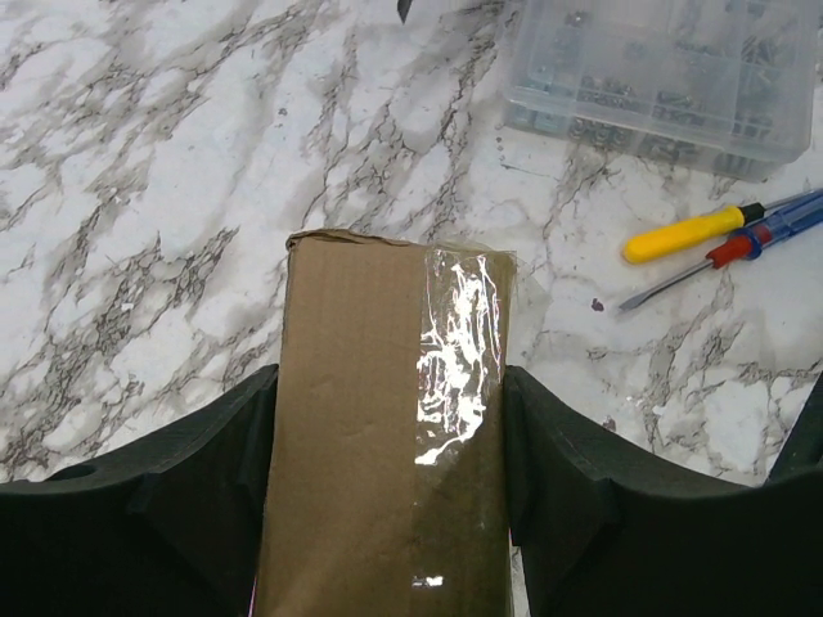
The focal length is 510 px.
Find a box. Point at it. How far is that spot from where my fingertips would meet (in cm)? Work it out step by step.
Where the fingertips would meet: at (392, 378), depth ≈ 14.9 cm
Box: at (387, 523), depth ≈ 11.9 cm
Forward = object depth - fingertip depth = 11.9 - 14.9 = -3.0 cm
Right of the fingertips ≈ 0.0 cm
Down from the fingertips ≈ 3.1 cm
Total distance = √(forward² + right² + down²) = √((-3.0)² + 0.0² + 3.1²) = 4.3 cm
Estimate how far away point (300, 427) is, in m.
0.124
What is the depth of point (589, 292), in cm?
34.1
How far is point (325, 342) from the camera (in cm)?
12.9
